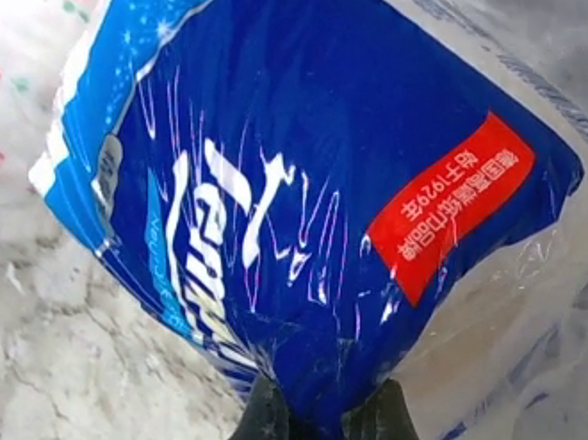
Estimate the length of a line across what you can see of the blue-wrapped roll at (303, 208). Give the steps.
Actual span ≈ 8.4 cm
Endpoints: (176, 330), (489, 32)
Apparent span = √((489 − 176)² + (330 − 32)²) = 432 px
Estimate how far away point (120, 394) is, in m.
0.296
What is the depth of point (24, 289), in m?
0.327
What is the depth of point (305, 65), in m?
0.119
